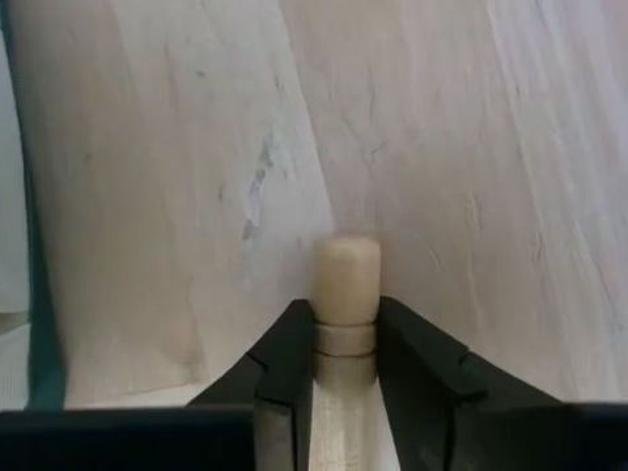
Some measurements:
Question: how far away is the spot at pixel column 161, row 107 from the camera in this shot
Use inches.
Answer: 4 in.

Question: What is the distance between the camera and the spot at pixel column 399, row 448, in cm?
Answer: 8 cm.

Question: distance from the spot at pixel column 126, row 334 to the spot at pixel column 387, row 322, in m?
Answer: 0.08 m.

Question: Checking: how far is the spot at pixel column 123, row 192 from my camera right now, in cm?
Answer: 12 cm.

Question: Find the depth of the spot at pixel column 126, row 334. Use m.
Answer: 0.12 m.

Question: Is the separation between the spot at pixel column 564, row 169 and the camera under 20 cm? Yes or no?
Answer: Yes.

